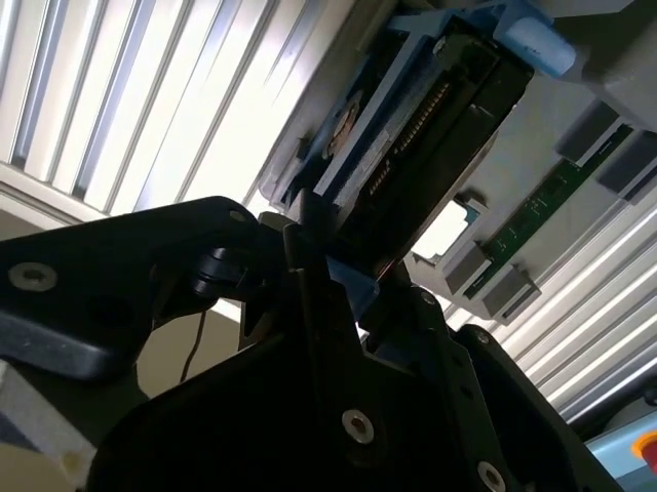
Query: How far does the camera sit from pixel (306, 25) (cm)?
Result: 22.3 cm
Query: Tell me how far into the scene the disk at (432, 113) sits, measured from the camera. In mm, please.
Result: 115 mm
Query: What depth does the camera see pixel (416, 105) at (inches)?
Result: 4.6 in
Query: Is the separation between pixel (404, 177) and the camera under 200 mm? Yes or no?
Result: yes
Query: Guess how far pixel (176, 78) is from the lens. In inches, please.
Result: 9.4 in
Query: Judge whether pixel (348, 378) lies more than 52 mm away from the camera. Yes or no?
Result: yes
